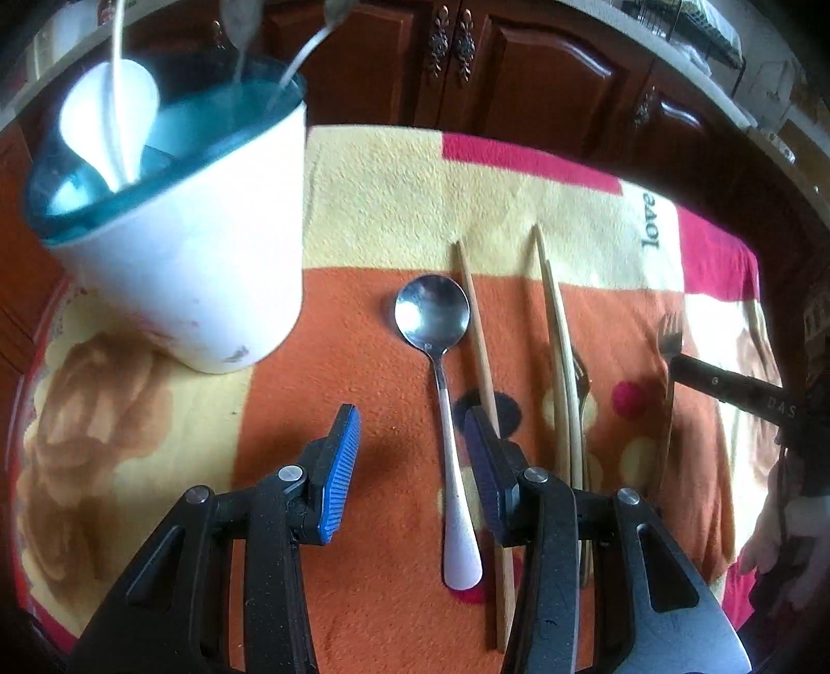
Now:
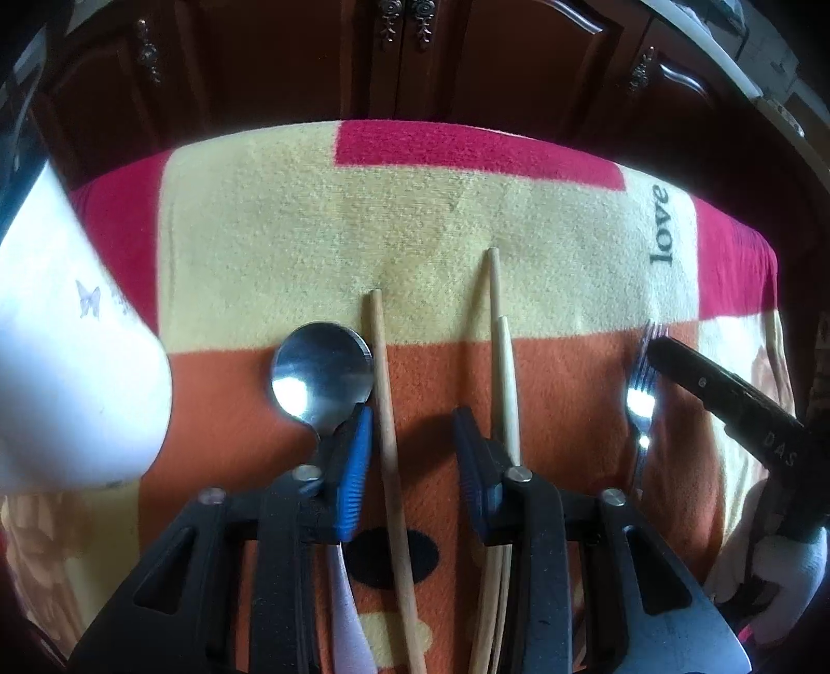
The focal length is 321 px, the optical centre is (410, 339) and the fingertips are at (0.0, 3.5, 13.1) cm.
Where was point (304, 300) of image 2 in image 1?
[417, 242]
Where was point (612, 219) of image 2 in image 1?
[614, 213]
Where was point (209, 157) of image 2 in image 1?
[348, 137]
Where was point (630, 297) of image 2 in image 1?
[629, 268]
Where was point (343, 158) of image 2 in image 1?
[447, 155]
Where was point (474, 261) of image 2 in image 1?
[526, 231]
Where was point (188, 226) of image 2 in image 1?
[329, 180]
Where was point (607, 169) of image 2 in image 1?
[610, 180]
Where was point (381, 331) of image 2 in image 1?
[468, 265]
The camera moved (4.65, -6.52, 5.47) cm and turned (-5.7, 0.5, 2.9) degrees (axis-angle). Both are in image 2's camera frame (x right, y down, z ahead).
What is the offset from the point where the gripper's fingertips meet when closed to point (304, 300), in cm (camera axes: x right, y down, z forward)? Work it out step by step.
Match in image 1: (417, 242)
Lens distortion: small
With the camera's turn undone = (417, 242) rotated by (5.7, -0.5, -2.9) degrees = (408, 206)
Parallax in x = 408 - 304 = 104 px
Pixels from centre = 408 - 410 = -2 px
Depth = (focal length * move right - pixels from centre * move ahead) / parallax = (321 * 4.65 - (-2) * 5.47) / 104 = (1492.65 - (-10.94)) / 104 = 1503.59 / 104 = 14.5 cm
Right of the camera ≈ -4.9 cm
Down from the camera ≈ -1.8 cm
Offset = (right, down, depth) - fingertips = (-4.9, -1.8, 14.5) - (0.0, 3.5, 13.1) = (-4.9, -5.3, 1.4) cm
Between the fingers? no
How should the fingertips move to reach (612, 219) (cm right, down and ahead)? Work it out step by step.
Match in image 1: (614, 213)
Lens distortion: too large to triangulate
Depth ≈ 14.5 cm
Right of the camera ≈ 11.4 cm
Down from the camera ≈ -6.8 cm
Offset = (right, down, depth) - fingertips = (11.4, -6.8, 14.5) - (0.0, 3.5, 13.1) = (11.4, -10.3, 1.4) cm
Between the fingers? no
